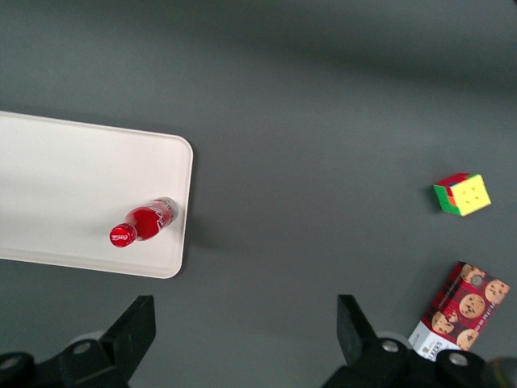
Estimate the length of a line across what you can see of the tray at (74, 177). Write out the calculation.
True size ≈ 26.8 cm
Opposite edges: (80, 268), (98, 125)
Apparent size = √((98 - 80)² + (268 - 125)²) = 144 px
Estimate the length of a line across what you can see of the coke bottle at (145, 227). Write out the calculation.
True size ≈ 4.8 cm
Opposite edges: (137, 207), (150, 238)
Apparent size = √((150 - 137)² + (238 - 207)²) = 34 px
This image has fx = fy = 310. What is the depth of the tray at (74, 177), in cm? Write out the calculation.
Distance = focal length · true size / apparent size = 310 · 26.8 / 144 = 57.7 cm
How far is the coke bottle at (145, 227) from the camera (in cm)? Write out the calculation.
Distance = focal length · true size / apparent size = 310 · 4.8 / 34 = 43.8 cm
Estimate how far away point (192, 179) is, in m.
0.572
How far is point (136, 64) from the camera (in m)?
0.543
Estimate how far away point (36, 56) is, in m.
0.536
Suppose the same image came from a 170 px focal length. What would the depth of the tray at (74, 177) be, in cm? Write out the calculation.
Distance = focal length · true size / apparent size = 170 · 26.8 / 144 = 31.6 cm
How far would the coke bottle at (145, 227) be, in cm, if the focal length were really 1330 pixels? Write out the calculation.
Distance = focal length · true size / apparent size = 1330 · 4.8 / 34 = 187.8 cm
